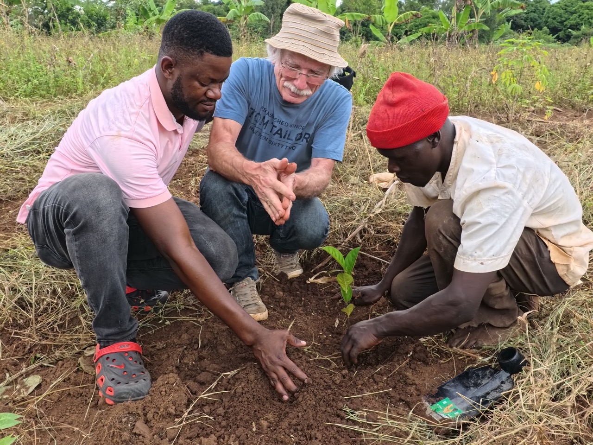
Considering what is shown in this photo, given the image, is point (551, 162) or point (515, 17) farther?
point (515, 17)

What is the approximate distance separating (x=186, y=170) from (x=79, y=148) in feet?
6.42

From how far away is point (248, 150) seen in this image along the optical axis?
255 centimetres

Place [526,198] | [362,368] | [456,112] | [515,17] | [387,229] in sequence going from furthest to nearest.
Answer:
1. [515,17]
2. [456,112]
3. [387,229]
4. [362,368]
5. [526,198]

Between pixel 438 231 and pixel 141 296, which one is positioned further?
pixel 141 296

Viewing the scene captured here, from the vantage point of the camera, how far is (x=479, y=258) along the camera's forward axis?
5.25 ft

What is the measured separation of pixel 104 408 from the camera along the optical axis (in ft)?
5.84

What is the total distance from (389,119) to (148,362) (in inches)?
56.6

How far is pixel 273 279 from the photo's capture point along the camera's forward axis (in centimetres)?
270

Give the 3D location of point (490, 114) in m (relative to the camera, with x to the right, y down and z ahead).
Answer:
(2.14, -1.18, 5.09)

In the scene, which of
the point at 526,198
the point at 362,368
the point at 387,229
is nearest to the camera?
the point at 526,198

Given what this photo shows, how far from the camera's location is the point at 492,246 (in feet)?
5.24

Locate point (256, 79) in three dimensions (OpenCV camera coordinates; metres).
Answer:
(-0.21, -0.76, 2.46)

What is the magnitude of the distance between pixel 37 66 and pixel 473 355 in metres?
5.32

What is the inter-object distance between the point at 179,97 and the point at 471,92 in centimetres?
423

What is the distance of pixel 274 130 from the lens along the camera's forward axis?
8.16 feet

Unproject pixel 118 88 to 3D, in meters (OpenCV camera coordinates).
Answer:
(-0.74, -0.55, 1.92)

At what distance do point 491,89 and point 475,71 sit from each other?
1.69ft

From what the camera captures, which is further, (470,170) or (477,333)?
(477,333)

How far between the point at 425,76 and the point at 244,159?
14.4ft

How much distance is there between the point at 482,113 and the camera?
5.10m

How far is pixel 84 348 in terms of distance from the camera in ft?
7.04

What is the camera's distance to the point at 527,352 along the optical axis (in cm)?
198
